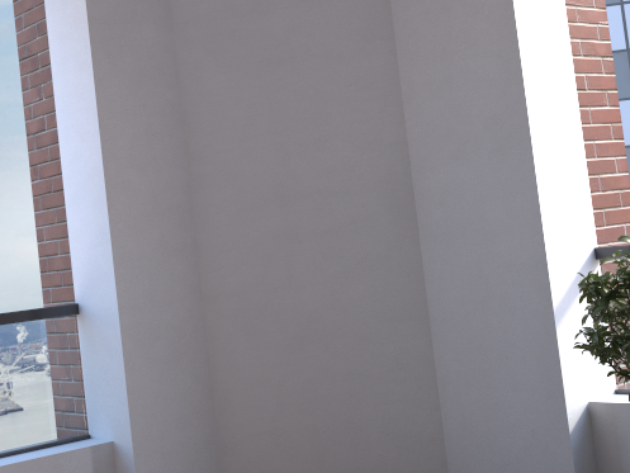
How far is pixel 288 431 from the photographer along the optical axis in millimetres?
5030

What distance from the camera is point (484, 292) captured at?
4771 millimetres

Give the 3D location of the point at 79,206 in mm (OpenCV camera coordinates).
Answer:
(-1045, -134, 4920)

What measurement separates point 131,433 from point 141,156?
3.90 ft

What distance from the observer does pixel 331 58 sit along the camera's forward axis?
16.5ft

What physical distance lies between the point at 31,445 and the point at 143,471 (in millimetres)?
505

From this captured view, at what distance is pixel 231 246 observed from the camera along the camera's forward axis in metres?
5.04

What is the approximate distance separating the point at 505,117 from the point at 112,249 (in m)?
1.72

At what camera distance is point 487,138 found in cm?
470

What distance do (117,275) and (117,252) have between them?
0.10m

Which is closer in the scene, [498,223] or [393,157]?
[498,223]

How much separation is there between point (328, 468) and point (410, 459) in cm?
36

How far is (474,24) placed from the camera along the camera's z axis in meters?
4.69

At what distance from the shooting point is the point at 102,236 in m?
4.80

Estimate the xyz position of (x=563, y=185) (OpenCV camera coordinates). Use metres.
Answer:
(1.00, -0.21, 4.65)

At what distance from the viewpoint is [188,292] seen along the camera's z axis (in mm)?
5001

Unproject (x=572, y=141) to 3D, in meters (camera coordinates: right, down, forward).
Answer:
(1.06, -0.39, 4.72)

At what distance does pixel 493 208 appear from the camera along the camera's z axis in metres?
4.70

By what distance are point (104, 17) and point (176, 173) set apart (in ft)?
2.50

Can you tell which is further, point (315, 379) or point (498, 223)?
point (315, 379)
